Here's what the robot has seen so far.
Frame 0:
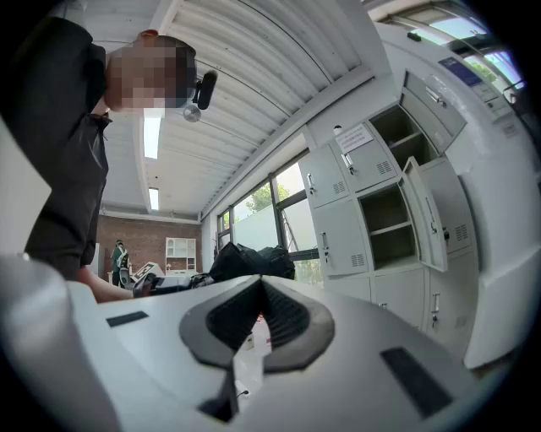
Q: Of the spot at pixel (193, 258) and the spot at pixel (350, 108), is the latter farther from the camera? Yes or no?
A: No
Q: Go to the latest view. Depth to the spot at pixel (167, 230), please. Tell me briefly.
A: Depth: 3.81 meters.
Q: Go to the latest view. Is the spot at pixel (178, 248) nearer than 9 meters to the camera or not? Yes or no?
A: Yes
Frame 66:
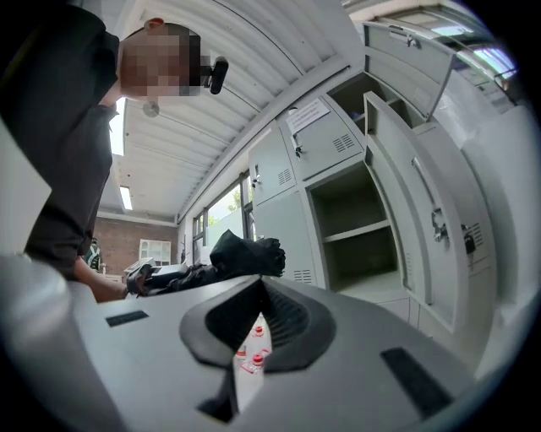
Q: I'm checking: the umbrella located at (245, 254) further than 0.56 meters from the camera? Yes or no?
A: No
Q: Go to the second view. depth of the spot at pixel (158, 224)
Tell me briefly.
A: Approximately 3.64 meters.
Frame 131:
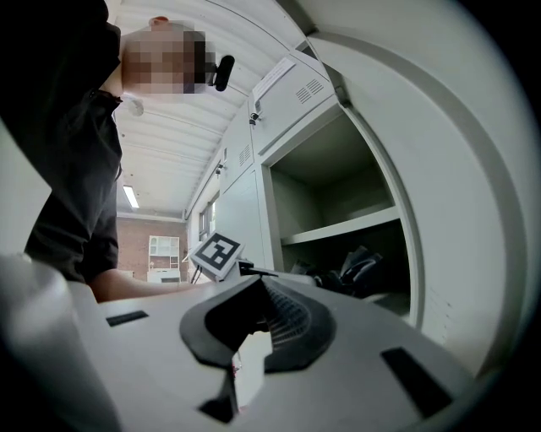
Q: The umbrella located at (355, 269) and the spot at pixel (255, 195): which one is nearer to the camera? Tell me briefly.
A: Should be the umbrella located at (355, 269).
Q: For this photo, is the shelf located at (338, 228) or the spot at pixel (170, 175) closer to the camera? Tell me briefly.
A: The shelf located at (338, 228) is nearer.
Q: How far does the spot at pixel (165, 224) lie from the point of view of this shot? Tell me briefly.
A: 3.85 meters or so.
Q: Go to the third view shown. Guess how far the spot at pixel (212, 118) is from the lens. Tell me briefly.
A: Estimated at 1.49 meters.
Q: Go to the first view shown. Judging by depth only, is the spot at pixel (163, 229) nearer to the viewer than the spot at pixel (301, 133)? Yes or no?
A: No
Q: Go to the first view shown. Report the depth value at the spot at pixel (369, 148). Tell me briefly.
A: It's roughly 0.62 meters from the lens.
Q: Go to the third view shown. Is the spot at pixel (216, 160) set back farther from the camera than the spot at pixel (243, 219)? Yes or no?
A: Yes
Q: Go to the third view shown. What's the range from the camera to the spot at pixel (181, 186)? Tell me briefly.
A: 2.91 meters from the camera.
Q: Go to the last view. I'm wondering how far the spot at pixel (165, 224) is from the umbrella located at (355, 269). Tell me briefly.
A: About 5.32 meters, straight-line.
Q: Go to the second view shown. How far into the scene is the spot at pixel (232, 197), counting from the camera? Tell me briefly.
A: 2.54 meters.
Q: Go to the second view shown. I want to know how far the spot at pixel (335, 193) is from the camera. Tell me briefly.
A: Estimated at 0.65 meters.
